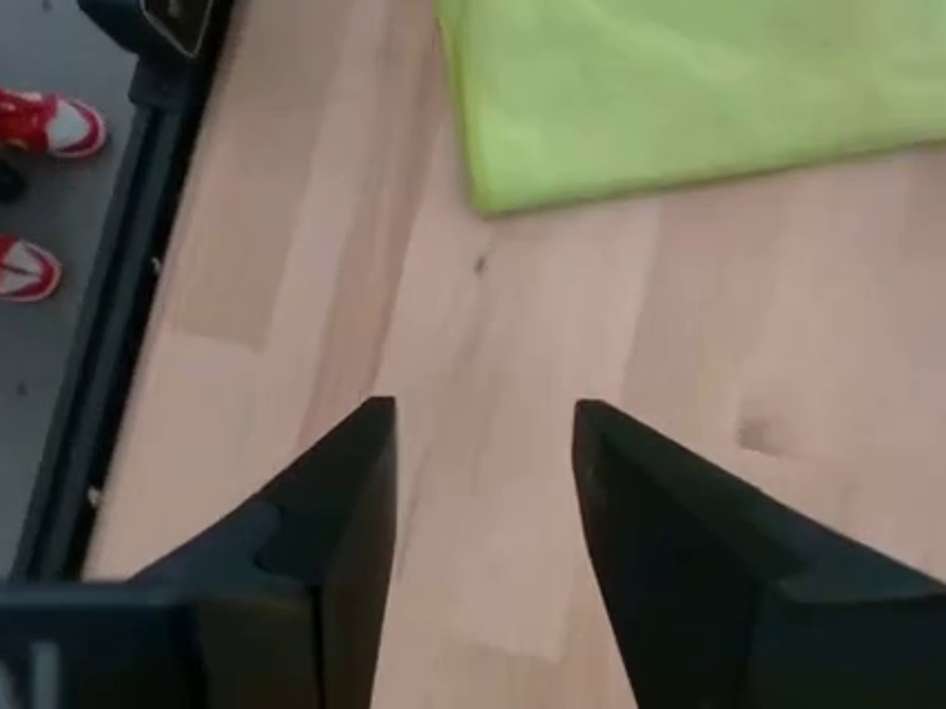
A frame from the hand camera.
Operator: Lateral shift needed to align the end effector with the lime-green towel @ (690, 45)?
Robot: Right 9.2 cm.
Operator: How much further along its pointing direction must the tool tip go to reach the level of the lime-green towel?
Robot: Approx. 20.9 cm.
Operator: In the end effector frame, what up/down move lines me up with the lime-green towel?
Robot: Up 5.4 cm.
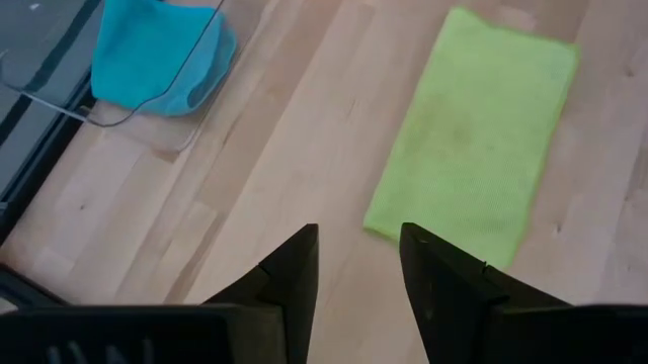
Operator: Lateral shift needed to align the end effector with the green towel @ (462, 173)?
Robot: Right 13.6 cm.
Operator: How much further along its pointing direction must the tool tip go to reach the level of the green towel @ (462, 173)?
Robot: Approx. 24.3 cm.
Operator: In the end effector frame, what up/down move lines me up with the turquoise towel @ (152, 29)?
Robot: Up 10.0 cm.
